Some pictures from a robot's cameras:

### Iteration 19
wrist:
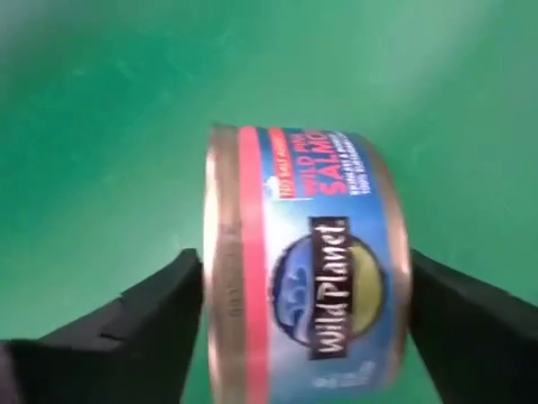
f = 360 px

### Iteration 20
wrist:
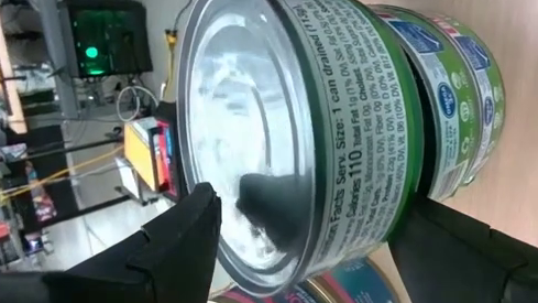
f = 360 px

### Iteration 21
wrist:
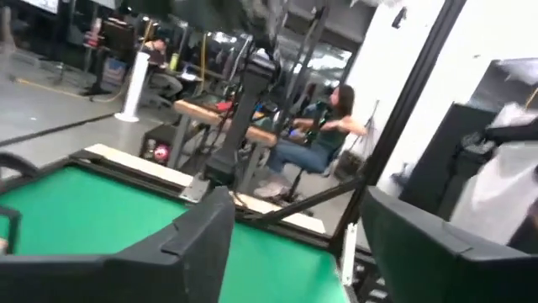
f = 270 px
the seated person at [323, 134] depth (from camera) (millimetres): 2406
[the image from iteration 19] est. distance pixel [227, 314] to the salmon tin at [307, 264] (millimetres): 21
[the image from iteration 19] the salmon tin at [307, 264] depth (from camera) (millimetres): 80
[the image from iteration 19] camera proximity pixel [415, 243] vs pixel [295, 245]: pixel [295, 245]
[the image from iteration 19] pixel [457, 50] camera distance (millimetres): 191
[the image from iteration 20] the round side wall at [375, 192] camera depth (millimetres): 83
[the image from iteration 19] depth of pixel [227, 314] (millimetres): 79
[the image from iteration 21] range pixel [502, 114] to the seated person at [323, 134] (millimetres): 1521
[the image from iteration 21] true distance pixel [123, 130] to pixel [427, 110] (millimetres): 4019
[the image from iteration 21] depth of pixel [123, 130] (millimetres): 3488
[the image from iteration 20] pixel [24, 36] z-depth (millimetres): 2308
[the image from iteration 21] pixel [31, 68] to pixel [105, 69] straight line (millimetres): 1178
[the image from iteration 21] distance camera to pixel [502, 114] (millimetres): 2297
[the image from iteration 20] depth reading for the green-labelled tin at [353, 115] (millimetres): 77
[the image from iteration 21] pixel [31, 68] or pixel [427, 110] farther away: pixel [31, 68]
